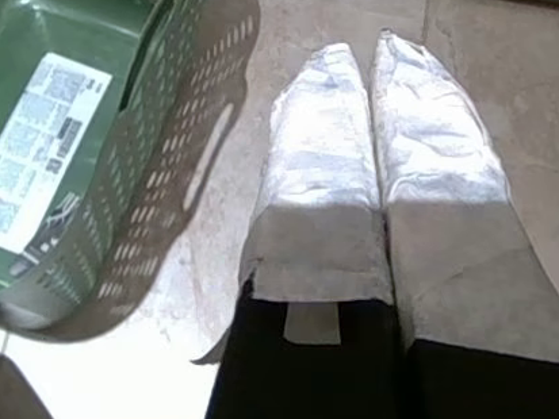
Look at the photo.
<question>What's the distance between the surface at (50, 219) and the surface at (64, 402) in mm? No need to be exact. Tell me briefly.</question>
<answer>They're about 164 millimeters apart.</answer>
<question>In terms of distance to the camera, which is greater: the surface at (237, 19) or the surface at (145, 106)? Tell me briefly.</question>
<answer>The surface at (237, 19) sits farther back.</answer>
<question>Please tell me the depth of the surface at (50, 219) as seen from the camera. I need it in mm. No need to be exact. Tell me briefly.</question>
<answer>I'd say 826 millimeters.</answer>
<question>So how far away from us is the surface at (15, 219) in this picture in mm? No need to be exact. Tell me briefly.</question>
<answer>823 millimeters from the camera.</answer>
